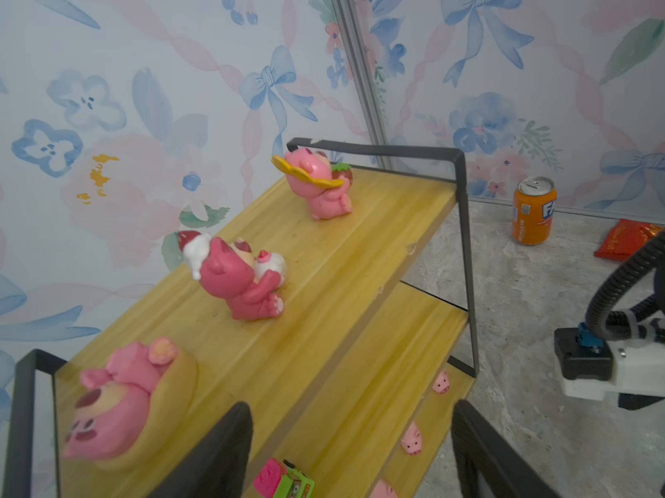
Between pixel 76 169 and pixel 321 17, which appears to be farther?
pixel 321 17

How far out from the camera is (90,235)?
42.8cm

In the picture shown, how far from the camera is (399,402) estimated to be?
0.28m

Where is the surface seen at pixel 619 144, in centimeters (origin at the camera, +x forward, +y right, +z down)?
(47.9, 52.9, -18.0)

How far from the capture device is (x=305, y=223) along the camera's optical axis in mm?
248

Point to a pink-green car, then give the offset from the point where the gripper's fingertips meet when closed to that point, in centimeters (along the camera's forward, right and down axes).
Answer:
[282, 478], offset (15.8, -5.0, 14.0)

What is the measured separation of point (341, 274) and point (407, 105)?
0.66m

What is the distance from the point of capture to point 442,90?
620mm

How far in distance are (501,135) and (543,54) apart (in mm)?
157

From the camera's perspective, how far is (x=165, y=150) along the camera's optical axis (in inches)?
18.57

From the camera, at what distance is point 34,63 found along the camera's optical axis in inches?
14.31

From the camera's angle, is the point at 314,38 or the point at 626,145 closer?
the point at 626,145

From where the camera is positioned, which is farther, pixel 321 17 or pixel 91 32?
pixel 321 17

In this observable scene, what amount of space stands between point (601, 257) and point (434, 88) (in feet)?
1.53

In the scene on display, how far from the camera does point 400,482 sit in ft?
1.21

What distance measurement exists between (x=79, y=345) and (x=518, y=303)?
0.70 m

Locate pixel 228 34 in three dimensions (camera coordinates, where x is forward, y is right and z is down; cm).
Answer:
(49.9, -17.5, -34.4)

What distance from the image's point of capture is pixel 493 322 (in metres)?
0.47
